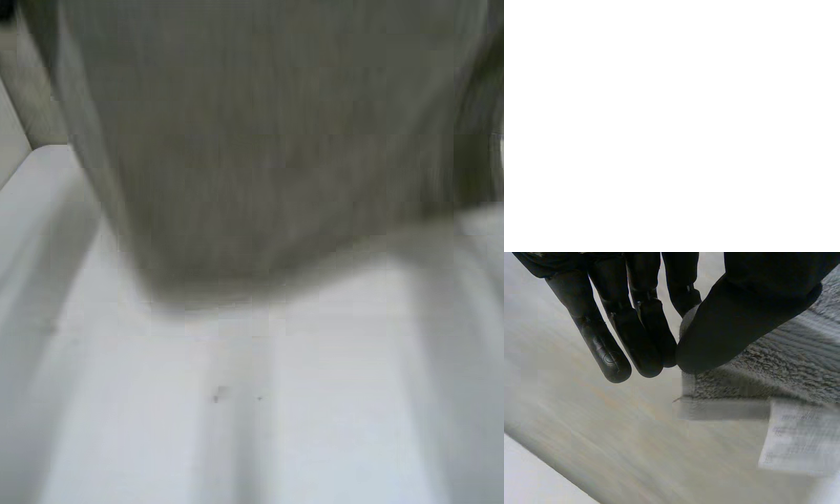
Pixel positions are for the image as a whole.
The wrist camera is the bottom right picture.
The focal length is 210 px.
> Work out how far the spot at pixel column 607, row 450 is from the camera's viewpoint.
0.544 m.
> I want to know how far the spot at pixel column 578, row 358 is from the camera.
0.585 m.
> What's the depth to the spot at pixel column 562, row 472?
0.544 m.
